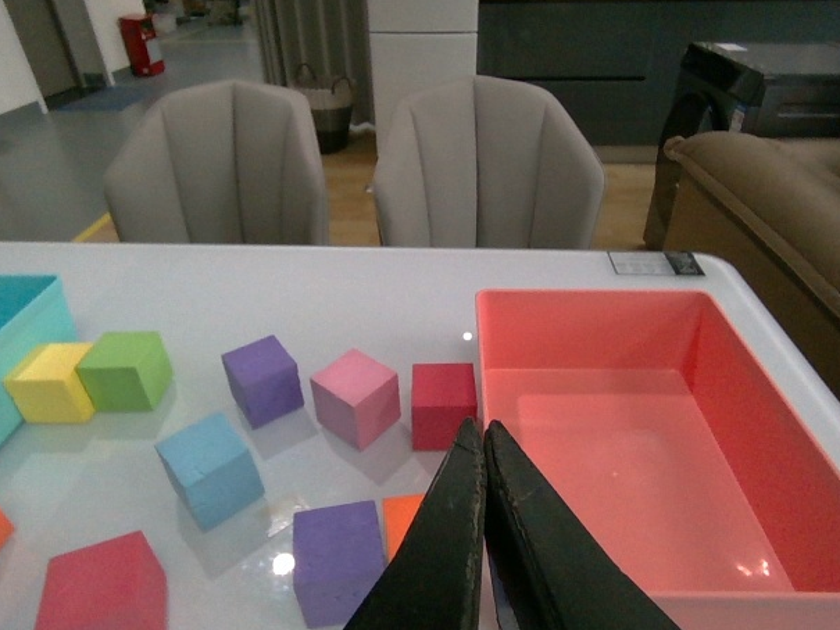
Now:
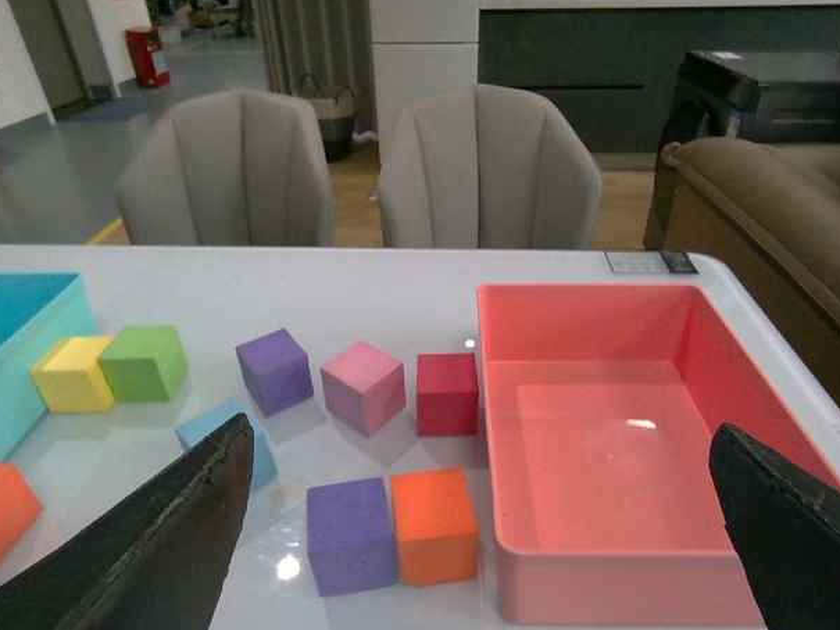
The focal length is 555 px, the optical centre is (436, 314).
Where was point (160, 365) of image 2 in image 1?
[141, 374]
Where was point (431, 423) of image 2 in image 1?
[426, 437]
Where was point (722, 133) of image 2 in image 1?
[726, 127]
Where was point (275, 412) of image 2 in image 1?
[263, 424]
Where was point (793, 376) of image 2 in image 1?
[805, 386]
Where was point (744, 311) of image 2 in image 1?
[753, 316]
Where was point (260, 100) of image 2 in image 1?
[252, 91]
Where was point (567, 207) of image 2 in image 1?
[568, 204]
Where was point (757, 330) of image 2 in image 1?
[766, 337]
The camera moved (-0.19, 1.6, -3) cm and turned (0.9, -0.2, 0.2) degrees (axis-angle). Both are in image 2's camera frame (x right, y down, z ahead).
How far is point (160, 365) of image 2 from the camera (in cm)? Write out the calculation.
In image 1: (141, 374)
Lens distortion: small
Corrected for the turn = (141, 374) rotated by (-0.9, 0.2, -0.2) degrees = (143, 384)
Parallax in y = 384 − 365 = 19 px
Pixels from centre = 384 − 314 = 70 px
Depth = (focal length × move down − pixels from centre × move ahead) / parallax = (555 × 1.6 − 70 × (-3)) / 19 = (888 − (-210)) / 19 = 1098 / 19 = 57.8 cm
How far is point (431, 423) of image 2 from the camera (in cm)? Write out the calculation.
In image 1: (426, 437)
Lens distortion: small
Corrected for the turn = (426, 437) rotated by (-0.9, 0.2, -0.2) degrees = (428, 446)
Parallax in y = 446 − 423 = 23 px
Pixels from centre = 446 − 314 = 132 px
Depth = (focal length × move down − pixels from centre × move ahead) / parallax = (555 × 1.6 − 132 × (-3)) / 23 = (888 − (-396)) / 23 = 1284 / 23 = 55.8 cm
